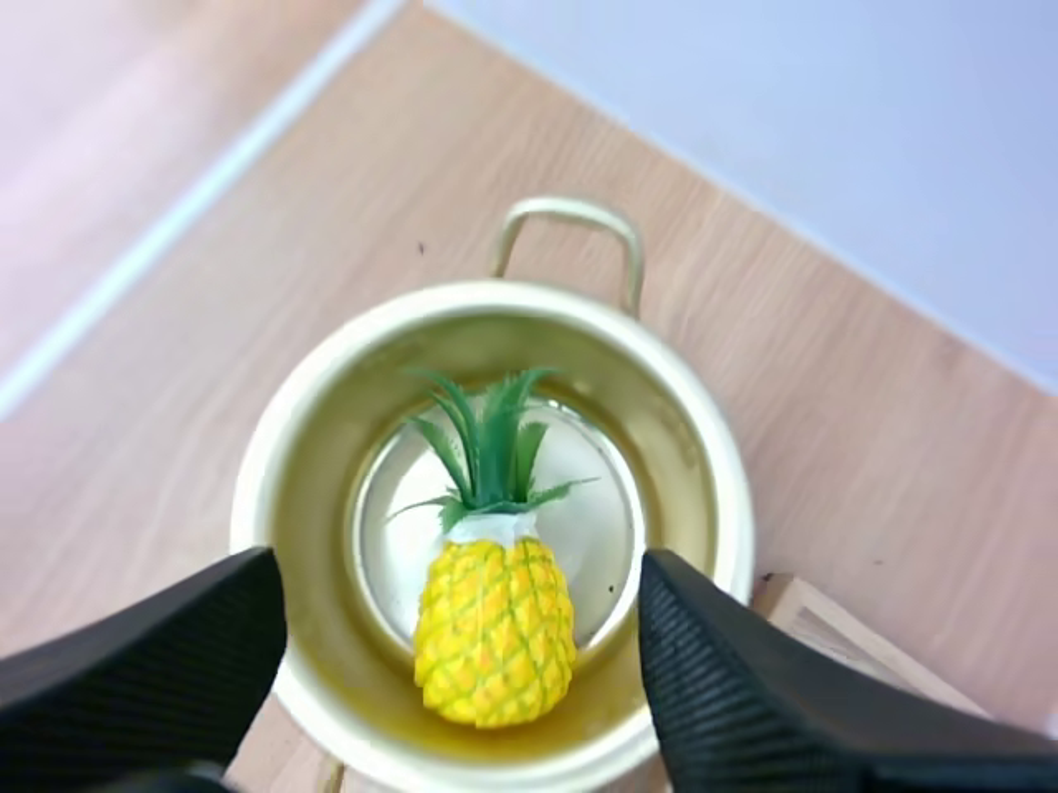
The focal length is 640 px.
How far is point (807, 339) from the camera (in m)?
0.297
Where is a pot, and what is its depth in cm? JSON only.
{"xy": [333, 463], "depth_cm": 23.8}
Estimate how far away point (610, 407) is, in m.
0.254
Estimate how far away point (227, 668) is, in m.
0.096
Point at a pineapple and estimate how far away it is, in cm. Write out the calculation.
Position in the image: (493, 635)
Endpoints: (495, 386), (497, 726)
Size in pixels = sqrt((497 - 495)^2 + (726 - 386)^2) = 340 px
Real size: about 11.3 cm
Distance = focal length * real size / size in pixels = 640 * 11.3 / 340 = 21.3 cm
